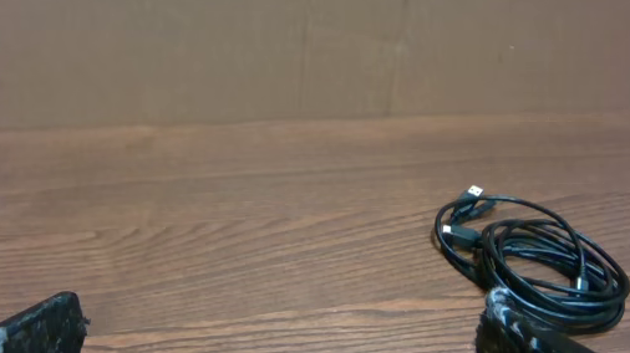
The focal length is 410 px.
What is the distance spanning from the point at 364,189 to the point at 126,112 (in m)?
0.361

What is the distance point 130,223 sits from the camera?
38.4cm

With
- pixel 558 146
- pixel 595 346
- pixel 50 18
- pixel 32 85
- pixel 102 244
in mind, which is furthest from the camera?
pixel 558 146

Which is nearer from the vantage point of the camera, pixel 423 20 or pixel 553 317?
pixel 553 317

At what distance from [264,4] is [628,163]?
1.770 ft

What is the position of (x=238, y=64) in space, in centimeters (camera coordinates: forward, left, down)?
(57.5, 11.1, -16.2)

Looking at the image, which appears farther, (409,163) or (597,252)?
(409,163)

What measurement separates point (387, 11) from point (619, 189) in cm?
37.3

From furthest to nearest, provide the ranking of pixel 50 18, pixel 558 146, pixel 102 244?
pixel 558 146 → pixel 50 18 → pixel 102 244

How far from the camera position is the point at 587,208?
1.532ft

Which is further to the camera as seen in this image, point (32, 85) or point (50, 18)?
point (32, 85)

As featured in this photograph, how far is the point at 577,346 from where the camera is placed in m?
0.073

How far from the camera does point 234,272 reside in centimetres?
33.9

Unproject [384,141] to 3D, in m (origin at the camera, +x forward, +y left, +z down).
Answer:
(0.585, -0.097, -0.051)

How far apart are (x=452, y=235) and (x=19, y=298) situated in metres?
0.369

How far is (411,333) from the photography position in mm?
301

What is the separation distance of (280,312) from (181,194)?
19.3cm

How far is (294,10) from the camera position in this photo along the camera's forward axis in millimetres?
558

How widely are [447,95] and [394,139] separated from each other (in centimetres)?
16.1

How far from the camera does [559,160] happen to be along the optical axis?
565 millimetres

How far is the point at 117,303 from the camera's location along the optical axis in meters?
0.299

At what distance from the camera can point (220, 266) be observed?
343mm

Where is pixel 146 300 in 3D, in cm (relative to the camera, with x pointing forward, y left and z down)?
(30.4, 13.1, 9.6)
